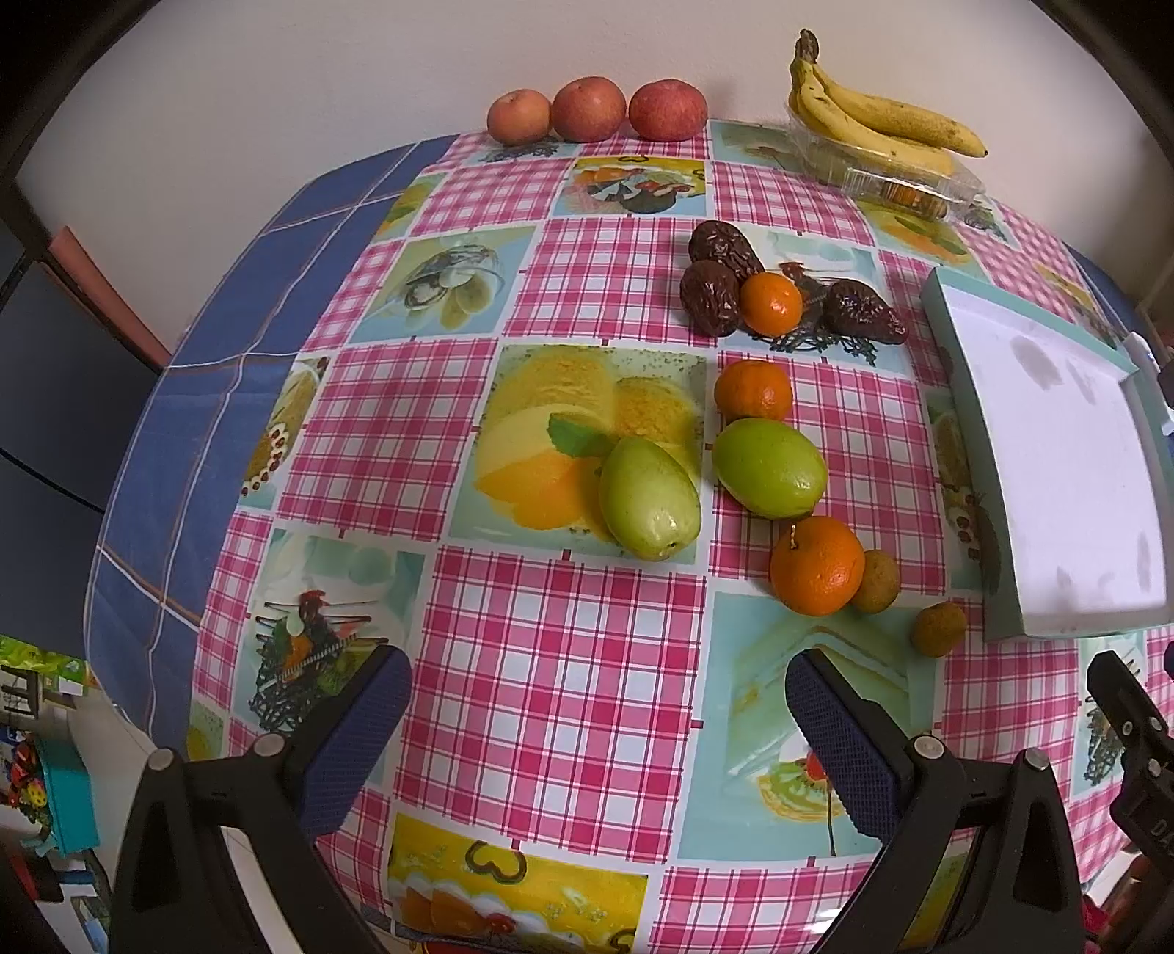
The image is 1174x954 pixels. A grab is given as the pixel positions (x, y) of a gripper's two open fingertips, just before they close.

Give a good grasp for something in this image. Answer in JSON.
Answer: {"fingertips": [[734, 585], [842, 489]]}

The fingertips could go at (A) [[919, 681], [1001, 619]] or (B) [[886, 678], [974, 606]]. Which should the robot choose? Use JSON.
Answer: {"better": "B", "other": "slips"}

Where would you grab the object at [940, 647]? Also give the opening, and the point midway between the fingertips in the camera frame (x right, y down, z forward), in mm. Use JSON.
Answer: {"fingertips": [[924, 583], [936, 681]], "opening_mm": 46, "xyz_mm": [152, 52, 157]}

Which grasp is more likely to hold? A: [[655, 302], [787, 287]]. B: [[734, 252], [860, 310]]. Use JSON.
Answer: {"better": "A", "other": "finger_hits_object"}

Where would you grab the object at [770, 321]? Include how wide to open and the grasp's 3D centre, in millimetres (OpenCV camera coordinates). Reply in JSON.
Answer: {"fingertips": [[674, 271], [811, 329]], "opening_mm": 88, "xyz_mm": [85, -126, 227]}

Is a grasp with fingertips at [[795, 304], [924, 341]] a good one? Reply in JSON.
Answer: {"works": false, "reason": "blocked"}

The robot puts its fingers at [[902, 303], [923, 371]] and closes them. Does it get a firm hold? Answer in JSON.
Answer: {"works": false, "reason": "misses"}

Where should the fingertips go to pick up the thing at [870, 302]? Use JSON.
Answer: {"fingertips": [[809, 316], [914, 341]]}

